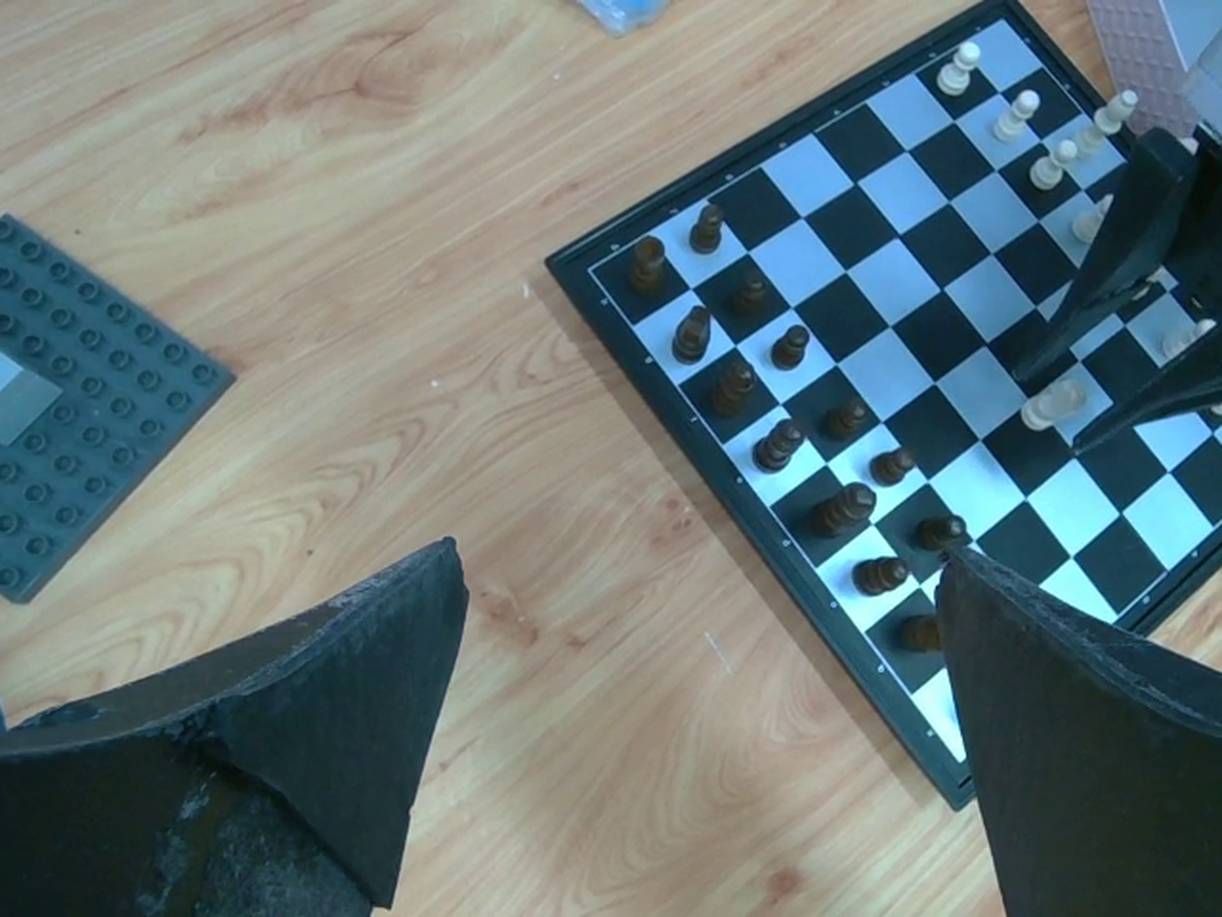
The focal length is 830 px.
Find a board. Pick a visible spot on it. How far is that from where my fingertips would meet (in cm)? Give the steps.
Where the fingertips would meet: at (700, 563), depth ~ 14.9 cm
Board: at (898, 230), depth ~ 42.5 cm
Ahead = object depth - fingertip depth = 42.5 - 14.9 = 27.6 cm
Right of the fingertips ~ 9.9 cm
Down from the fingertips ~ -13.9 cm
Total distance = sqrt(ahead**2 + right**2 + down**2) = sqrt(27.6**2 + 9.9**2 + (-13.9)**2) = 32.4 cm
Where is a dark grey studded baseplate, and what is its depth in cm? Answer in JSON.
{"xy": [4, 505], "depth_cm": 34.8}
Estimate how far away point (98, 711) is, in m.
0.075
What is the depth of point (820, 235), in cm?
41.8
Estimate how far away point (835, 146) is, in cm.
43.1
